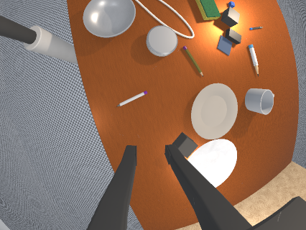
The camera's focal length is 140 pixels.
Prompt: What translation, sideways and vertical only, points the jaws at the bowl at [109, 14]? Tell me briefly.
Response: 9.5 centimeters left and 27.1 centimeters up should do it.

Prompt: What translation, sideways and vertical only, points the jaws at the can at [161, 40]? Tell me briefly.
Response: 5.3 centimeters right and 17.5 centimeters up should do it.

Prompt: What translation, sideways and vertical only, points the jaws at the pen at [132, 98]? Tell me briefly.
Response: 2.5 centimeters left and 1.8 centimeters up should do it.

